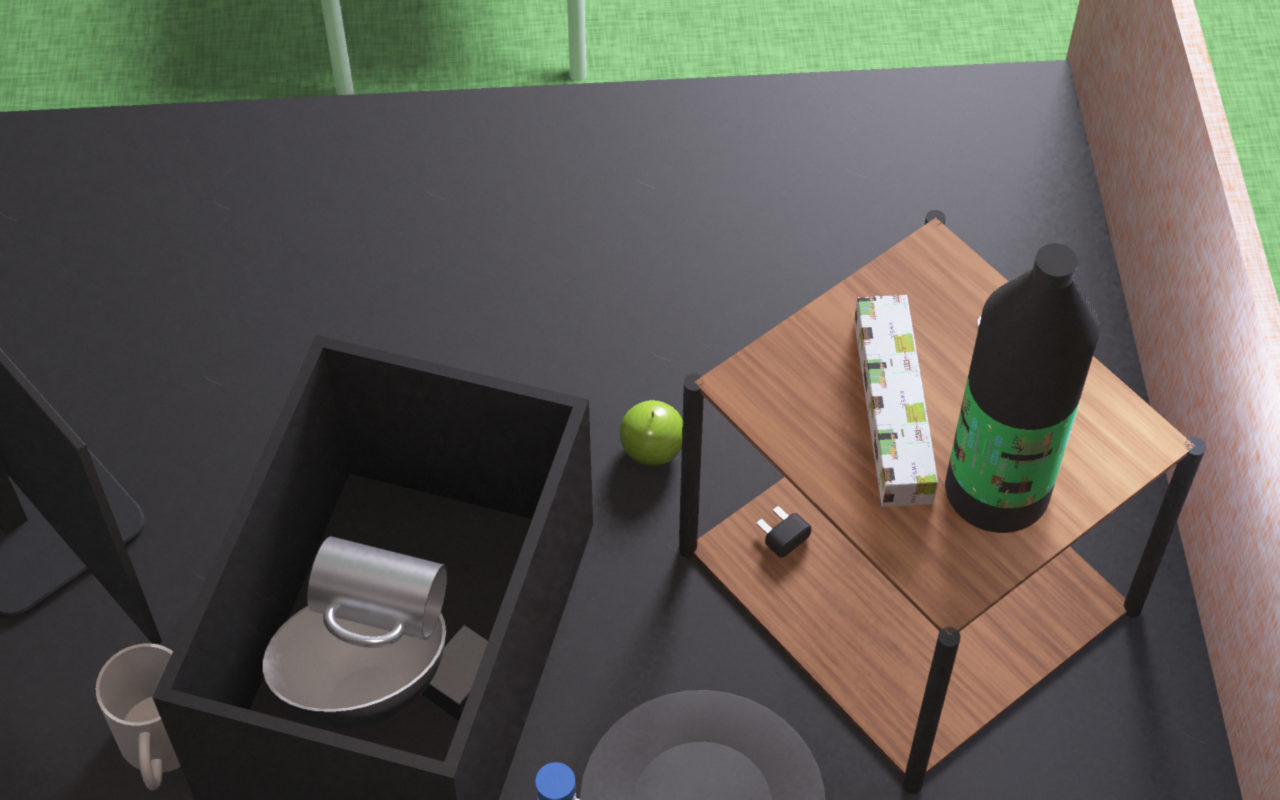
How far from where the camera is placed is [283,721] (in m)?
1.784

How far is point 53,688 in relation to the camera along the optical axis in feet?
6.707

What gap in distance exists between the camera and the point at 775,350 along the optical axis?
6.257ft

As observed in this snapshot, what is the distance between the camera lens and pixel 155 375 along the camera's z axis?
2.242 metres

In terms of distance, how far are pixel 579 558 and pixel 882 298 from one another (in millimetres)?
418

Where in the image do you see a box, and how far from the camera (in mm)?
(895, 401), 1835 mm

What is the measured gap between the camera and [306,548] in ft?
6.848

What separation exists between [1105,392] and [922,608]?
27.2 centimetres

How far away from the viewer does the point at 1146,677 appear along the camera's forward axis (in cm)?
205.1

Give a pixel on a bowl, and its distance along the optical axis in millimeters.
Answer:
(348, 671), 2027 millimeters

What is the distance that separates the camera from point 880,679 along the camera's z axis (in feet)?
6.699

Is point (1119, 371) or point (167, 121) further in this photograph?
point (167, 121)

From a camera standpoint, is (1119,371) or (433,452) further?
(1119,371)

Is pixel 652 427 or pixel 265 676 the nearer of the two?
pixel 265 676

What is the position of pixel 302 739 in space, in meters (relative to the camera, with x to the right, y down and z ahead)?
(-0.274, 0.275, 1.779)

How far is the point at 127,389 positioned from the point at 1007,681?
0.926 meters

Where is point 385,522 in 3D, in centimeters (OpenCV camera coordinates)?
(-24.9, 12.0, 214.1)

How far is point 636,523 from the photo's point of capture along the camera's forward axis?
7.034 ft
